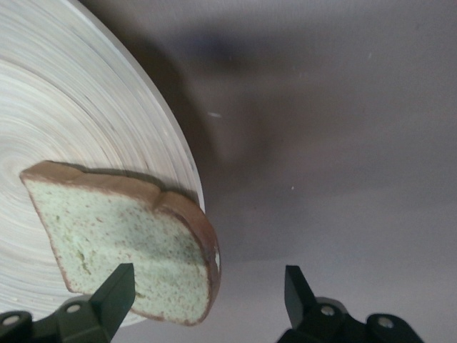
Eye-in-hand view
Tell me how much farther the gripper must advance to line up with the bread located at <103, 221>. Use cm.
1.0 centimetres

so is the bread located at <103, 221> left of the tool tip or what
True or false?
true

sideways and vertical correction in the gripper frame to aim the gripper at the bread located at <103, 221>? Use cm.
left 6.7 centimetres and up 2.8 centimetres

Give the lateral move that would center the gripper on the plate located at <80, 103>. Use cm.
left 8.2 centimetres

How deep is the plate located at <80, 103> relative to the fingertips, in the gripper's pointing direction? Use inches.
0.7 inches

